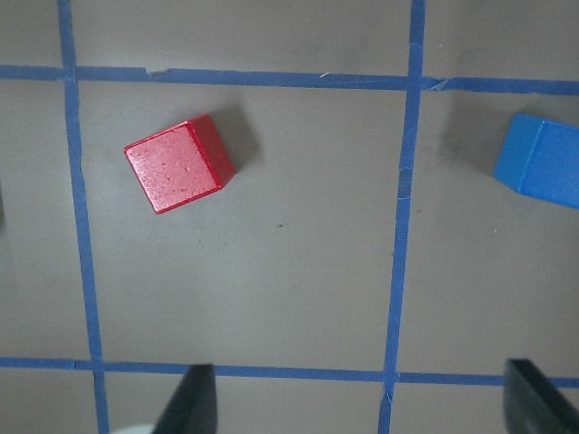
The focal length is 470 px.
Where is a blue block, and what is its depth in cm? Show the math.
Location: (551, 160)
Edges: (542, 199), (563, 124)
Size in pixels = √((563 − 542)² + (199 − 124)²) = 78 px
Physical size ≈ 4.8 cm
Distance from the camera = focal length × physical size / size in pixels = 470 × 4.8 / 78 = 28.9 cm
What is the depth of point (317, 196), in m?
0.357
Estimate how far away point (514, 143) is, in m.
0.325
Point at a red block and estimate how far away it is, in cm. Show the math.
Location: (180, 164)
Edges: (140, 181), (223, 146)
Size in pixels = √((223 − 140)² + (181 − 146)²) = 90 px
Physical size ≈ 6.1 cm
Distance from the camera = focal length × physical size / size in pixels = 470 × 6.1 / 90 = 31.9 cm
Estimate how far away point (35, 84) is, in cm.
33.7
